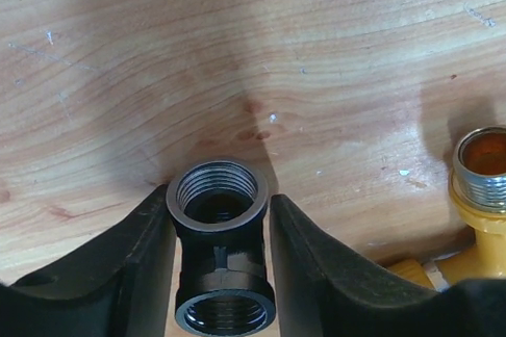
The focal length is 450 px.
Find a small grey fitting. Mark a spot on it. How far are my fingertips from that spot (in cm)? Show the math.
Where the fingertips would meet: pixel (223, 198), depth ≈ 14.9 cm
Small grey fitting: pixel (498, 169), depth ≈ 12.2 cm
Ahead = object depth - fingertip depth = 12.2 - 14.9 = -2.7 cm
Right of the fingertips ≈ 7.5 cm
Down from the fingertips ≈ -1.1 cm
Straight-line distance = √(ahead² + right² + down²) = √((-2.7)² + 7.5² + (-1.1)²) = 8.0 cm
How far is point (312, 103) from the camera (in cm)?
12.7
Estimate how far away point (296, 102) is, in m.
0.126
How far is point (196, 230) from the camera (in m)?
0.111
